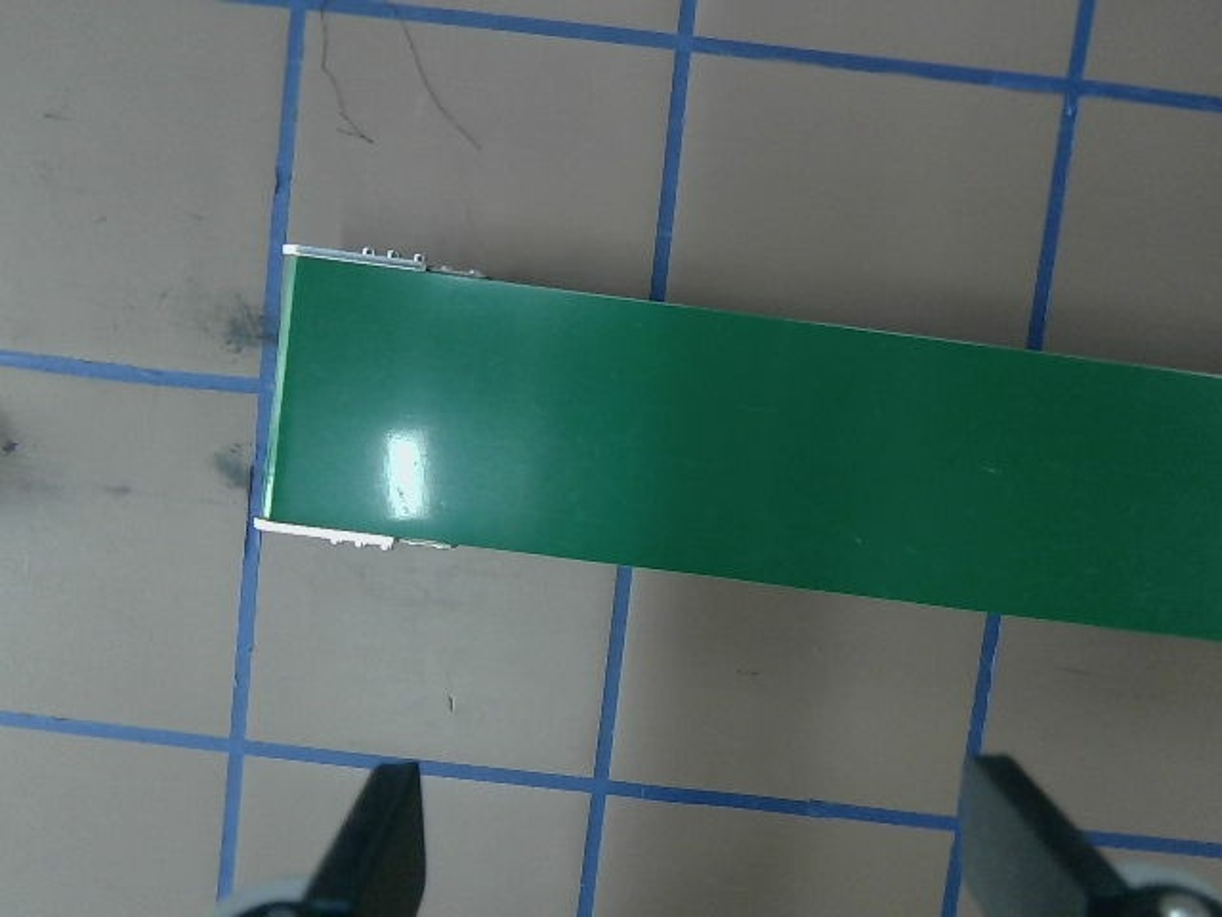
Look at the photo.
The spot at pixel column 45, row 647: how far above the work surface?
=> 0.0 cm
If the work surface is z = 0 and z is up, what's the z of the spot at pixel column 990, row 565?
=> 7.3 cm
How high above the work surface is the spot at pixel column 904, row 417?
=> 7.3 cm
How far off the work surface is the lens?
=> 56.3 cm
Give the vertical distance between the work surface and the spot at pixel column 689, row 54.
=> 0.0 cm
